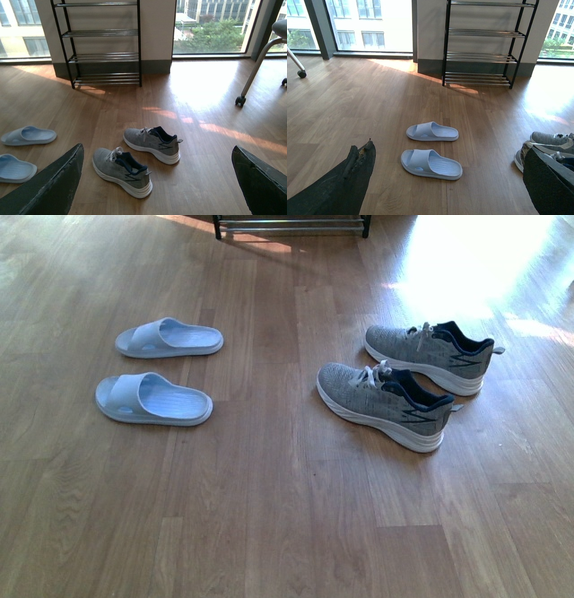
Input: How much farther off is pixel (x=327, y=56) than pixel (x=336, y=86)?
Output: Approximately 0.47m.
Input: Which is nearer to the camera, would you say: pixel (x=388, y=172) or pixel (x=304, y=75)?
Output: The nearer one is pixel (x=388, y=172).
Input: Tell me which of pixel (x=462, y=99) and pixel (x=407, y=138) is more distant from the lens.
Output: Farther: pixel (x=462, y=99)
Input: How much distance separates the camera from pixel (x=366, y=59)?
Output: Estimated at 1.78m.
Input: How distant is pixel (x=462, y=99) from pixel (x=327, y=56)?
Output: It's about 1.44m.
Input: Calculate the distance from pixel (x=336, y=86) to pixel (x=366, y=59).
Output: 0.62m or so.
